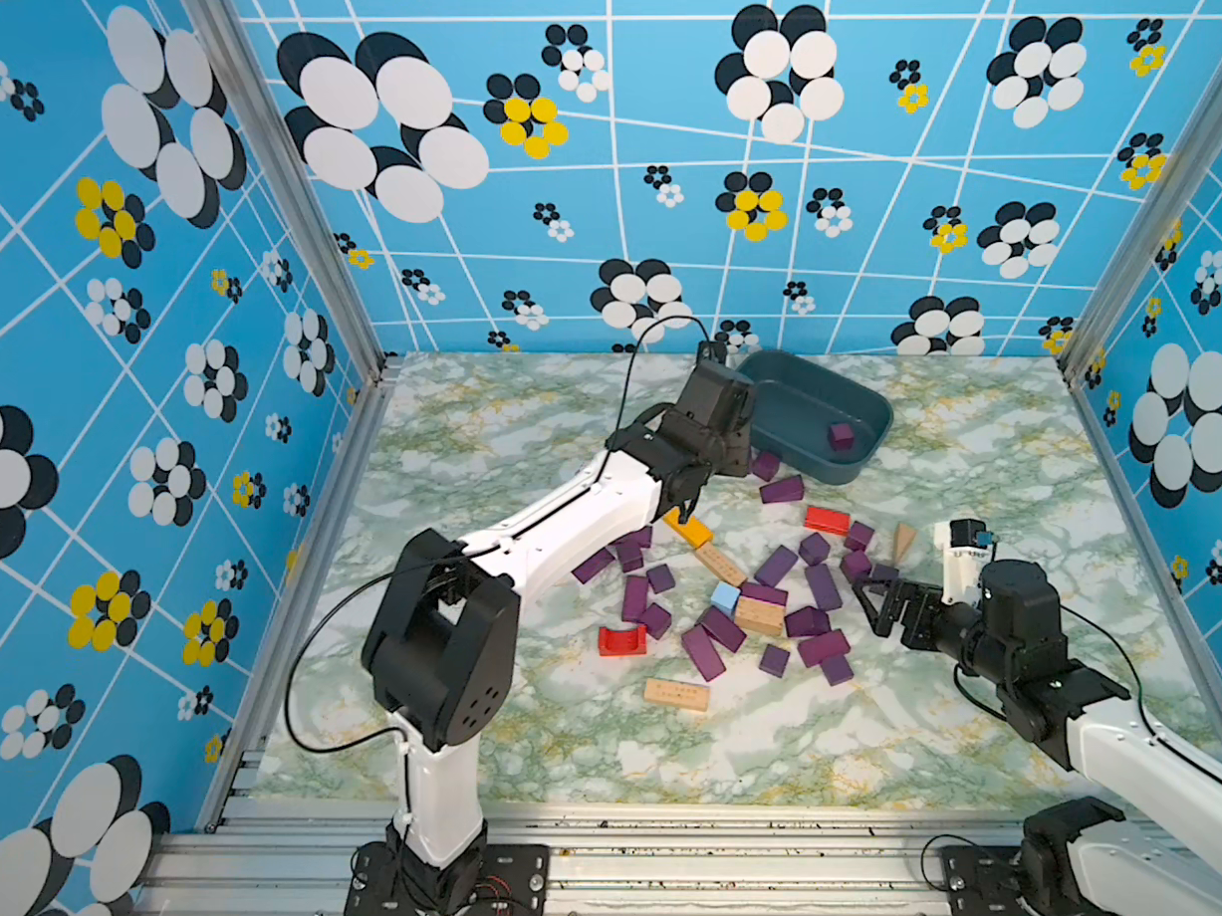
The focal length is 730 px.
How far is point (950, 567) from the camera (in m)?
0.784
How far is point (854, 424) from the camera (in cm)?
112.0
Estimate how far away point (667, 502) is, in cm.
65.1
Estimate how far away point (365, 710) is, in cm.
87.1
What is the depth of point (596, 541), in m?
0.584
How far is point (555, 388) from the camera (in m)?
1.197
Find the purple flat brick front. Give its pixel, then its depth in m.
(813, 649), 0.917 m
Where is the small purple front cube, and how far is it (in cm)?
(773, 662), 89.9 cm
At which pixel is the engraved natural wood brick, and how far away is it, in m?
(716, 563), 0.980 m
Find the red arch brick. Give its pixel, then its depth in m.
(611, 643), 0.898 m
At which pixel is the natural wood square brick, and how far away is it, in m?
(752, 615), 0.918 m
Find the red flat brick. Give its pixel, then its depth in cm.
(835, 522), 101.4 cm
